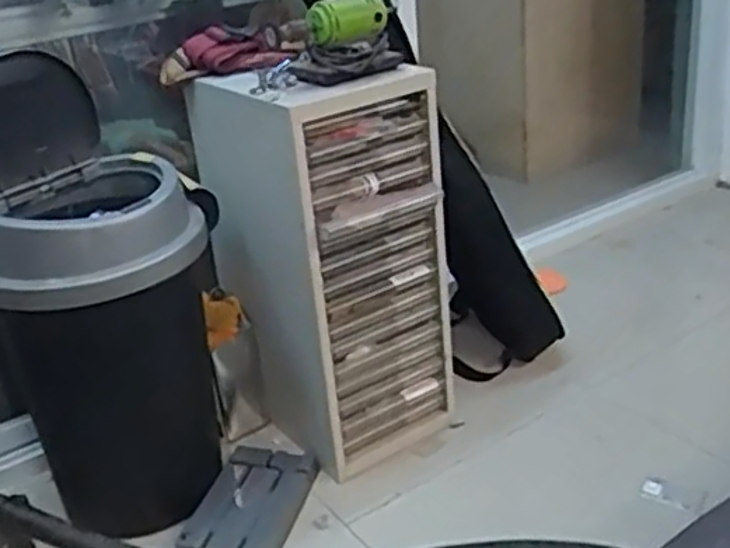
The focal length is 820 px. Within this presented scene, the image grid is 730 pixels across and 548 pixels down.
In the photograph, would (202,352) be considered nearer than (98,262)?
No

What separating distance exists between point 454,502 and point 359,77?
79.0 cm

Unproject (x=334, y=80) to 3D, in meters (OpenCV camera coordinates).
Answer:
(-0.050, -0.314, 1.324)

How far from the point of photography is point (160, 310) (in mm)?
1481

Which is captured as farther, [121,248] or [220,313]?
[220,313]

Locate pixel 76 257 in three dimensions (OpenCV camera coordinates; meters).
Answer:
(-0.427, -0.025, 1.203)

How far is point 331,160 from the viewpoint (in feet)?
4.327

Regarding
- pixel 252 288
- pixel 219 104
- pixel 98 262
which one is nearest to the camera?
pixel 98 262

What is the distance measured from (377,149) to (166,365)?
0.548 metres

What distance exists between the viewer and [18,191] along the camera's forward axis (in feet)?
4.379

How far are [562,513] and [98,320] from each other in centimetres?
90.0

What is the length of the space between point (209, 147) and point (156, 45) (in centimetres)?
62.4

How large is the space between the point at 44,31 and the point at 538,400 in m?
1.359

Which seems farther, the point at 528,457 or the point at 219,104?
the point at 528,457

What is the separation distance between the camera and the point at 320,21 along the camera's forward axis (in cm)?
127.4

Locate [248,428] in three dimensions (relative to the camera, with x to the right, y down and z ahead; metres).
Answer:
(-0.247, 0.327, 1.757)

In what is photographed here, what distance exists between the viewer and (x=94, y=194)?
4.752 ft

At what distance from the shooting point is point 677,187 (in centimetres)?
271.5

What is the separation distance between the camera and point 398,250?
1444mm

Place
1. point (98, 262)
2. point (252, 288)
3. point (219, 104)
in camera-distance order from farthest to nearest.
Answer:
point (252, 288)
point (219, 104)
point (98, 262)

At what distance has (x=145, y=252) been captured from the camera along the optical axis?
4.039ft

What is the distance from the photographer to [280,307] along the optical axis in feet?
4.831

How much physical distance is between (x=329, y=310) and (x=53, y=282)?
0.441m
